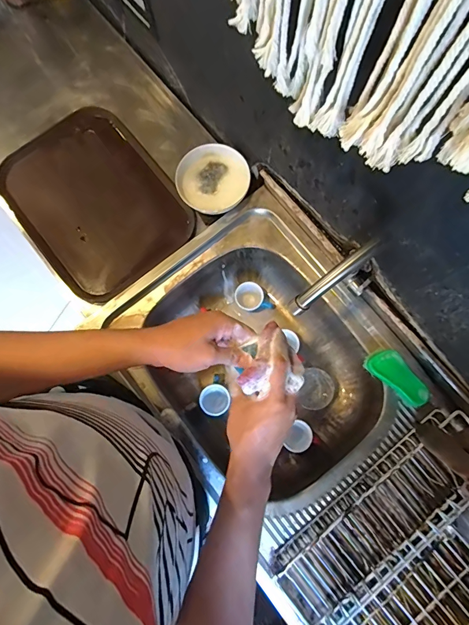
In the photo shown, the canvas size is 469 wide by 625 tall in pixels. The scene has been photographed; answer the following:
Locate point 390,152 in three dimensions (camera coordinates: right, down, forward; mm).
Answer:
(138, -142, 332)

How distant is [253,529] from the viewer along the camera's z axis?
416 millimetres

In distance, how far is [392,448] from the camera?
0.69m

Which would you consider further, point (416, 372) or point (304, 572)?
point (416, 372)

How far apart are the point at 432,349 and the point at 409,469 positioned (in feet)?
0.74

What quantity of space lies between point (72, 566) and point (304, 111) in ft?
1.44

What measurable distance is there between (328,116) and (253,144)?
14.44 inches

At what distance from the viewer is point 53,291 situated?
180.7cm

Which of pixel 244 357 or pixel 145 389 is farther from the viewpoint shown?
pixel 145 389

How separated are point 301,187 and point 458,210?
0.986ft

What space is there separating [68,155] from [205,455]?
2.270ft

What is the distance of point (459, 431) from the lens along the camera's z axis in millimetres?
659

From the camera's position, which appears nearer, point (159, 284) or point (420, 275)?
point (420, 275)

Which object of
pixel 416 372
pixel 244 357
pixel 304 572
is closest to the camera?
pixel 244 357

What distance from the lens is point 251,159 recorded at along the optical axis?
756 mm

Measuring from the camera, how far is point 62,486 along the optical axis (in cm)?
26.5

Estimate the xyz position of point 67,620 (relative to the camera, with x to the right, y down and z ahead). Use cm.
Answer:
(-9.0, 16.7, 20.4)

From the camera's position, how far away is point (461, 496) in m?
0.65

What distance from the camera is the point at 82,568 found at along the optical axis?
0.748 ft

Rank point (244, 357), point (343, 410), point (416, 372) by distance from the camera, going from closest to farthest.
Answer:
point (244, 357), point (416, 372), point (343, 410)

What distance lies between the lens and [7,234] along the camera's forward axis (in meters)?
1.67

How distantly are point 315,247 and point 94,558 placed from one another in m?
0.63

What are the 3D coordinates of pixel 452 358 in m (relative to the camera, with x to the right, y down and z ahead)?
(0.365, 0.078, 0.627)
